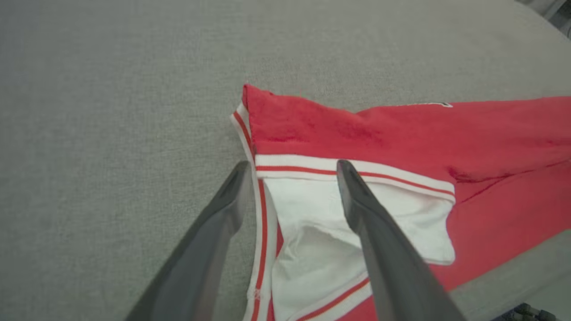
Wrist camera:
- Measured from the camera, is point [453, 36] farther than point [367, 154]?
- yep
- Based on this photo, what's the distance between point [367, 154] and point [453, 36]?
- 269 mm
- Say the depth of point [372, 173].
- 175 mm
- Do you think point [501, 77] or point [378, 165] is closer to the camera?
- point [378, 165]
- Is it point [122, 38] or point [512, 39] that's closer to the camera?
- point [122, 38]
